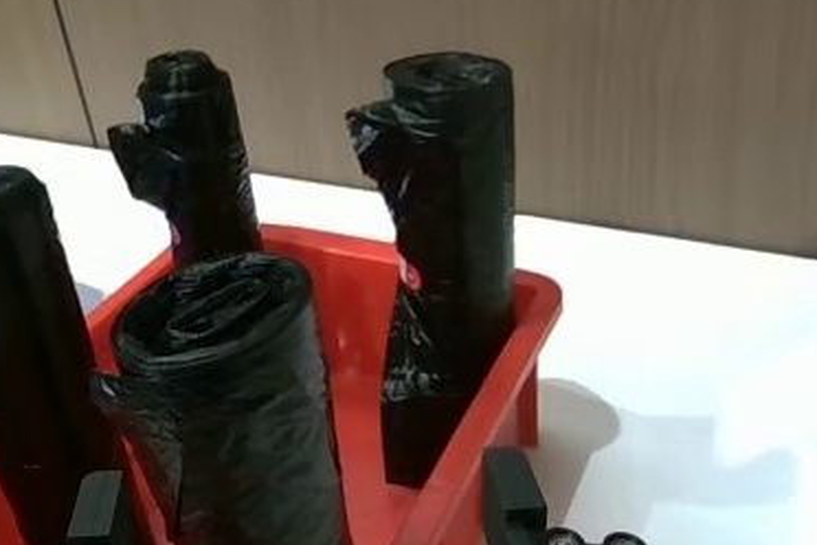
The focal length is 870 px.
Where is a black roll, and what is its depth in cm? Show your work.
Position in the image: (183, 161)
Edges: (121, 169), (242, 145)
Apparent span = sqrt((242 - 121)^2 + (169 - 145)^2) = 123 px
Physical span ≈ 5.2 cm
Distance from the camera = focal length * physical span / apparent span = 870 * 5.2 / 123 = 36.8 cm
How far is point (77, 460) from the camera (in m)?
0.29
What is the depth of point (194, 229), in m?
0.36
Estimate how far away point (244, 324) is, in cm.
18.9
